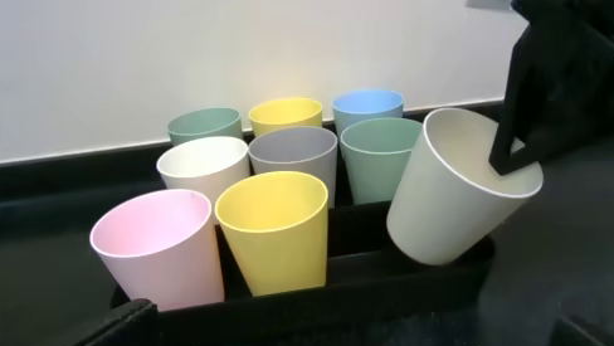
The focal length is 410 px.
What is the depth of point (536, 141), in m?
0.220
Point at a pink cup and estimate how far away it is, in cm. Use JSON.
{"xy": [152, 238], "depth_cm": 29.6}
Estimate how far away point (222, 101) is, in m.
0.467
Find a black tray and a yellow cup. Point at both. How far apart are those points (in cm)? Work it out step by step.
Black tray: at (381, 286), depth ≈ 26.8 cm
Yellow cup: at (272, 206), depth ≈ 29.9 cm
Difference in the image plane ≈ 9.2 cm
Depth difference = 29.9 - 26.8 = 3.1 cm
Straight-line distance = sqrt(difference in the image plane^2 + depth difference^2) = sqrt(9.2^2 + 3.1^2) = 9.7 cm
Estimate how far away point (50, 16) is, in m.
0.403
